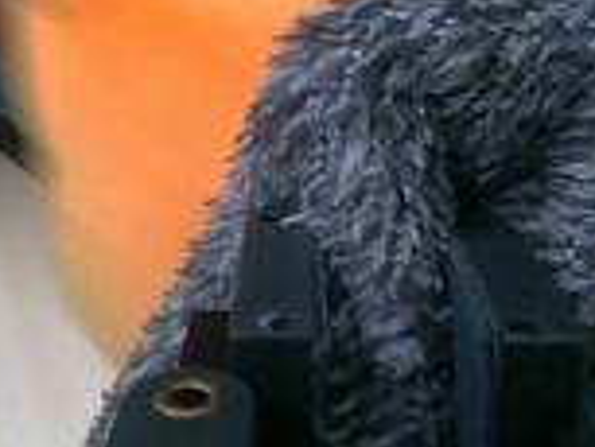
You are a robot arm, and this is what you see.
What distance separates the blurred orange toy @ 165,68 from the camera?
14.9 cm
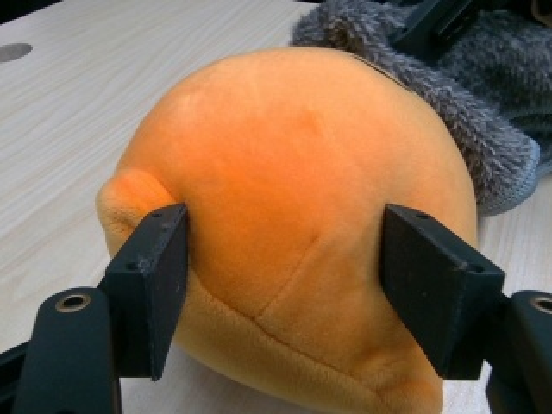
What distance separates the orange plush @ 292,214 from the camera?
8.8 cm
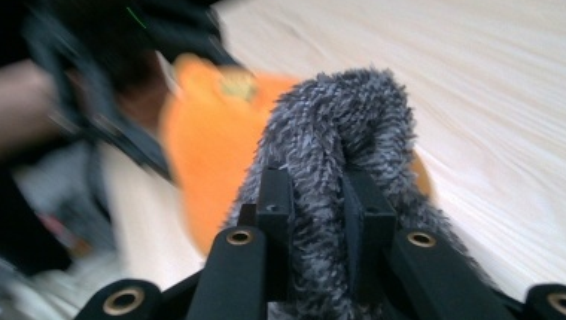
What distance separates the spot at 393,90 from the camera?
8.9 cm
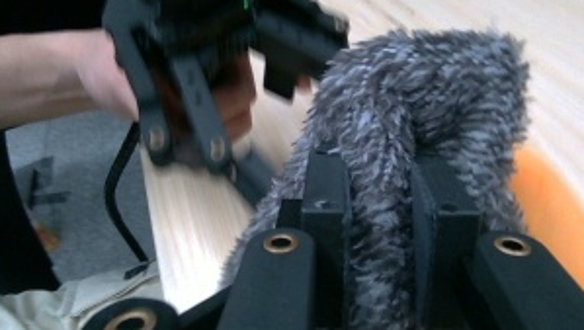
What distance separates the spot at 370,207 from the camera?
8.1 cm
